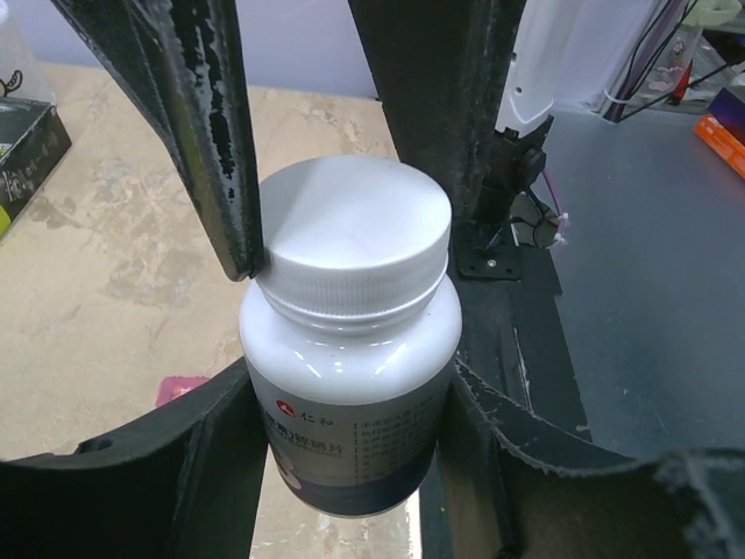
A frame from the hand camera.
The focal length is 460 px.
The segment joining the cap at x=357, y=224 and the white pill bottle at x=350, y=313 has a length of 16 mm.
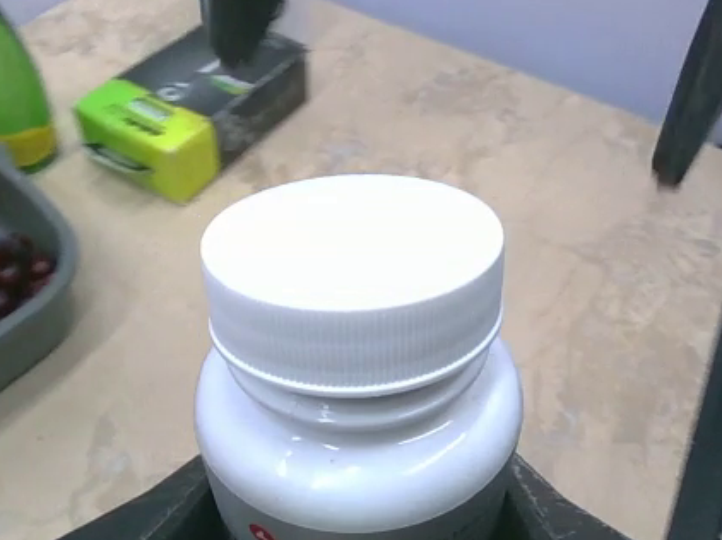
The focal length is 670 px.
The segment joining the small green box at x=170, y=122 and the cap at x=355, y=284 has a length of 489 mm.
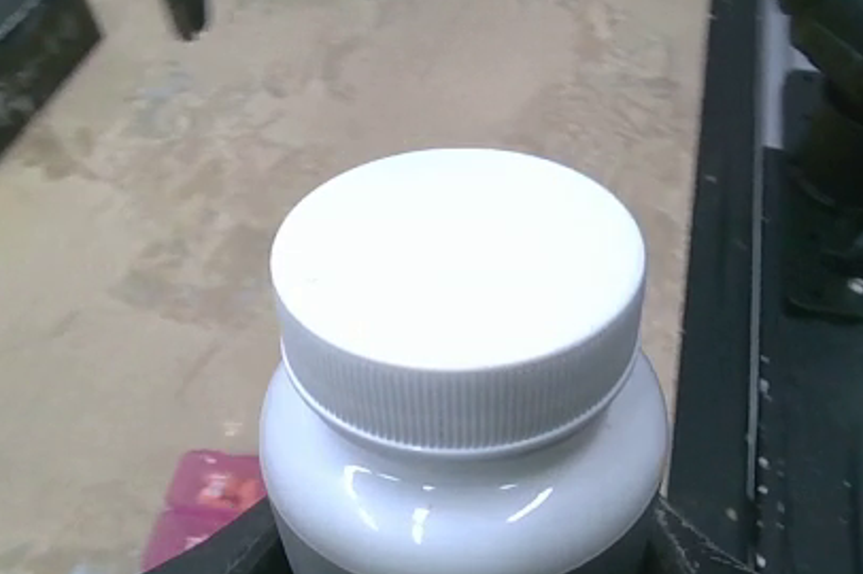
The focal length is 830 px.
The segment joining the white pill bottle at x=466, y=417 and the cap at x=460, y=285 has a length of 13 mm.
